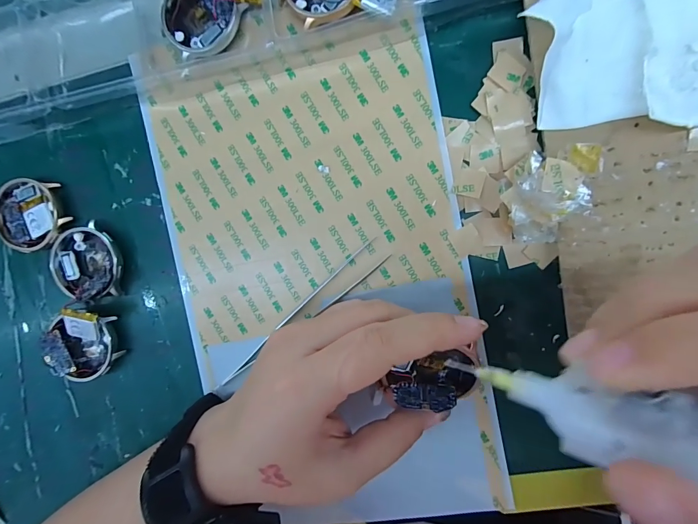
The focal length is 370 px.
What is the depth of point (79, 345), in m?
0.217
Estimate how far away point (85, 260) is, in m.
0.220
